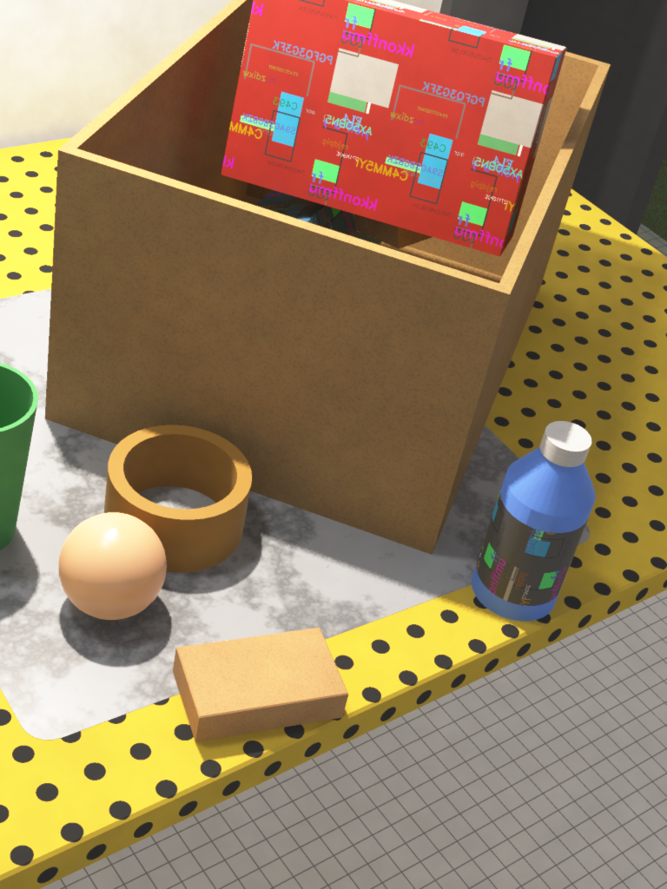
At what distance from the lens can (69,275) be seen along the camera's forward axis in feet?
3.040

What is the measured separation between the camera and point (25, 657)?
2.737 feet

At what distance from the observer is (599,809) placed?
1.877 meters

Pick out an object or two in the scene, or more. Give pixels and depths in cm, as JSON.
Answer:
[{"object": "box", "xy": [259, 683], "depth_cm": 81.9}]

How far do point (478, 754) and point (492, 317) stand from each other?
1.191 meters

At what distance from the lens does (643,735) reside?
199.4 centimetres

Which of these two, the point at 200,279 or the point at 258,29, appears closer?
the point at 200,279

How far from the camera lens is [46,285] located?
44.95 inches

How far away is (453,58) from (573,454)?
314mm

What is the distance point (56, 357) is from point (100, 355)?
0.117 ft

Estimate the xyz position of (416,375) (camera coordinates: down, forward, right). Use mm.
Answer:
(-44, 885, 53)

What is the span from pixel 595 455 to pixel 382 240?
240 millimetres

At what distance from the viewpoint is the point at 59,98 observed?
4.333 feet

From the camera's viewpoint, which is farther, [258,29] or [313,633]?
[258,29]

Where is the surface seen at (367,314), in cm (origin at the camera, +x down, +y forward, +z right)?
(-8.2, 87.0, 2.2)

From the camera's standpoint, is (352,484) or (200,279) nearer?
(200,279)

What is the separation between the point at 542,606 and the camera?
3.041 ft

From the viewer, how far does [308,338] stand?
89.5cm
